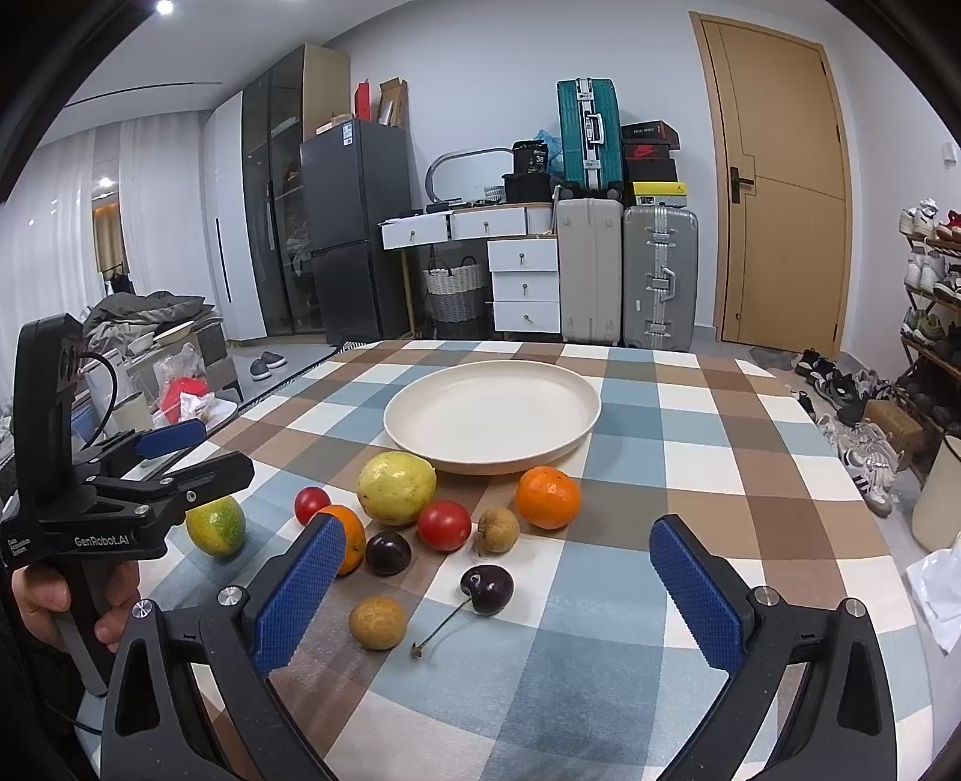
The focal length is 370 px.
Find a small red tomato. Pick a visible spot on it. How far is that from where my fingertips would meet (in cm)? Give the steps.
Where the fingertips would meet: at (501, 517), depth ≈ 12.9 cm
Small red tomato: at (442, 521), depth ≈ 20.6 cm
Forward = object depth − fingertip depth = 20.6 − 12.9 = 7.7 cm
Right of the fingertips ≈ -3.3 cm
Down from the fingertips ≈ 2.5 cm
Distance = √(forward² + right² + down²) = √(7.7² + (-3.3)² + 2.5²) = 8.7 cm
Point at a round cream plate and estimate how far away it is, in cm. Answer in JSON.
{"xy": [485, 416], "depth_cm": 35.7}
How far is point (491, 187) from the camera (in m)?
1.784
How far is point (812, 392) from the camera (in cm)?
125.0
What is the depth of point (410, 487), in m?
0.218
